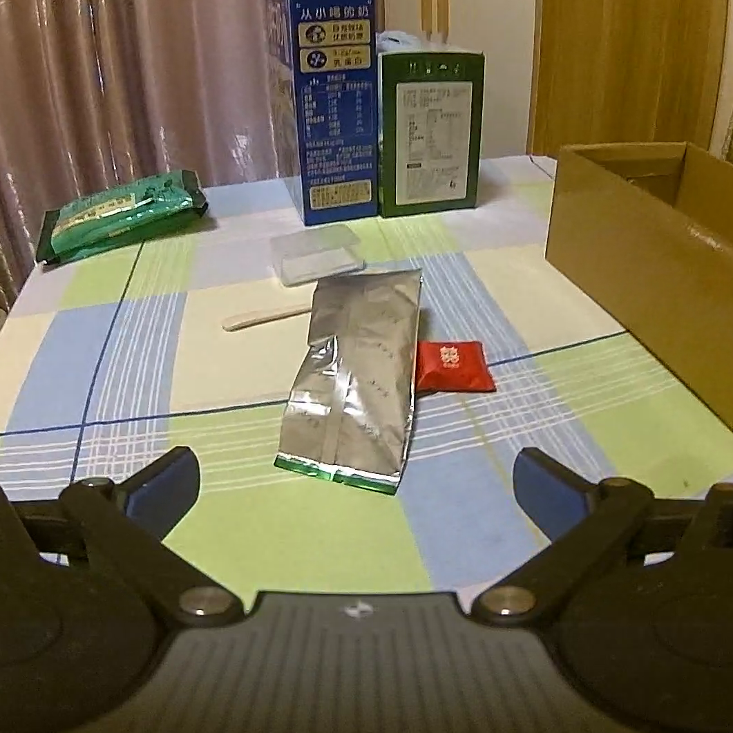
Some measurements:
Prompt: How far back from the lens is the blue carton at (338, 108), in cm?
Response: 52.9 centimeters

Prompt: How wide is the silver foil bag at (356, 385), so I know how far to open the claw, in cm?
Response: 7.7 centimeters

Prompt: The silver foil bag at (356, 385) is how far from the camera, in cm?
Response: 33.5 centimeters

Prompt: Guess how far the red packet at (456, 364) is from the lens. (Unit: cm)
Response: 38.0 centimeters

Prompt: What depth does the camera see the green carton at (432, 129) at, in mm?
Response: 559 millimeters

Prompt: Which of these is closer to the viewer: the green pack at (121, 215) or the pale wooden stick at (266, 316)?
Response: the pale wooden stick

